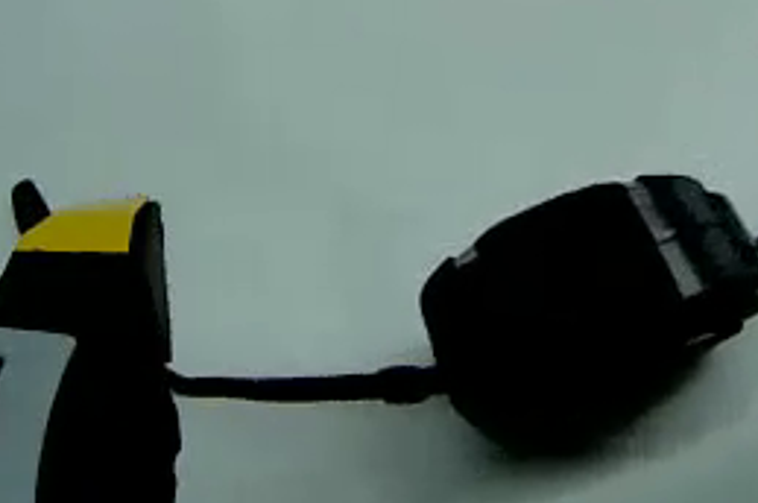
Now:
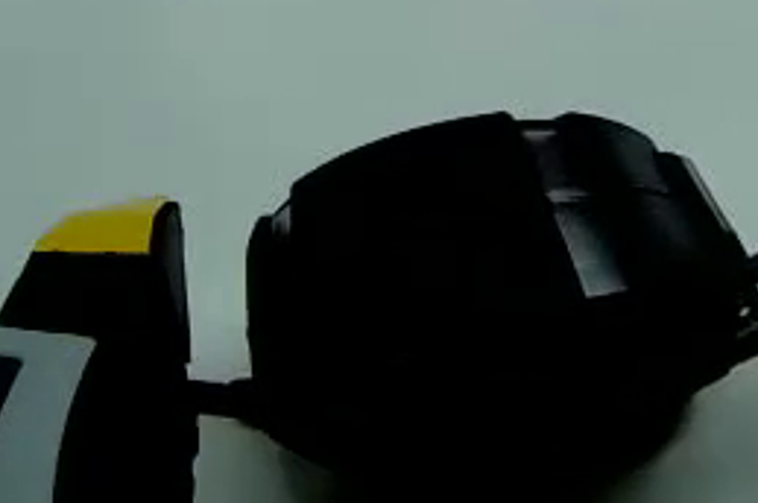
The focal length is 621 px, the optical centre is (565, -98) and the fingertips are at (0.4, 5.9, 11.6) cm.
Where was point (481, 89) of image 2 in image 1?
[506, 84]
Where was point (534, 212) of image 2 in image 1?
[645, 248]
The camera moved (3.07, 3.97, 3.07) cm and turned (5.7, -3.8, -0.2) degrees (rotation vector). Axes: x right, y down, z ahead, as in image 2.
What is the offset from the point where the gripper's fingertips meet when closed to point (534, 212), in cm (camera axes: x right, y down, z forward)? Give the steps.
Same point in image 1: (645, 248)
Lens distortion: too large to triangulate
Estimated depth: about 7.2 cm
Right of the camera: about -0.4 cm
Down from the camera: about 3.9 cm
Offset = (right, down, depth) - fingertips = (-0.4, 3.9, 7.2) - (0.4, 5.9, 11.6) = (-0.8, -2.0, -4.4) cm
Is that point where the fingertips would close? no
